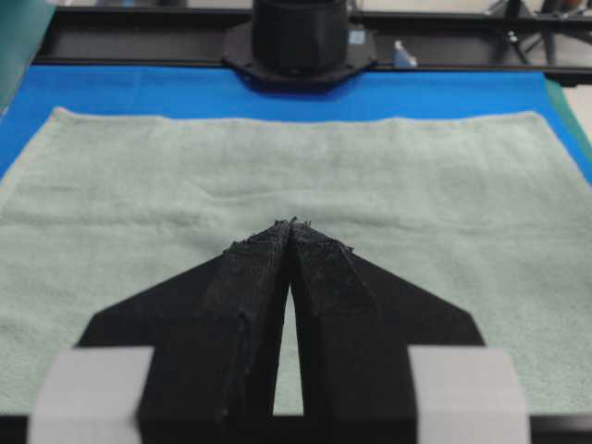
- Which one's nearer, pixel (400, 257) or pixel (557, 364)?
- It looks like pixel (557, 364) is nearer.
- Can you estimate how far pixel (557, 364) is from pixel (400, 257) in m?
- My estimate is 0.401 meters.
- How much is the distance from pixel (177, 256) to pixel (444, 231) in m?
- Estimated: 0.228 meters.
